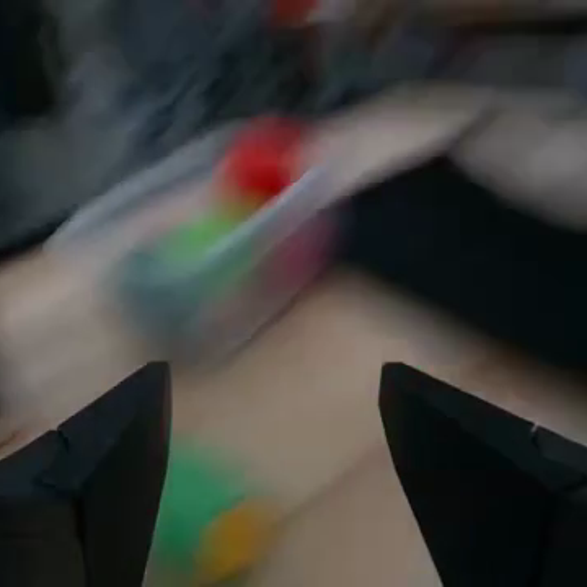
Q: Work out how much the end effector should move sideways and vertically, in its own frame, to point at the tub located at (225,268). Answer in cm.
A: Move the gripper 1.3cm left and 3.1cm down.
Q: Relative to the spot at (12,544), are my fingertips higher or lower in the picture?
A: The fingertips are higher in the picture.
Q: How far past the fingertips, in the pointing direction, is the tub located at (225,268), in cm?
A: 19.1cm from the fingertips.
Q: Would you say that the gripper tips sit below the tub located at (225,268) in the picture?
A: Yes.
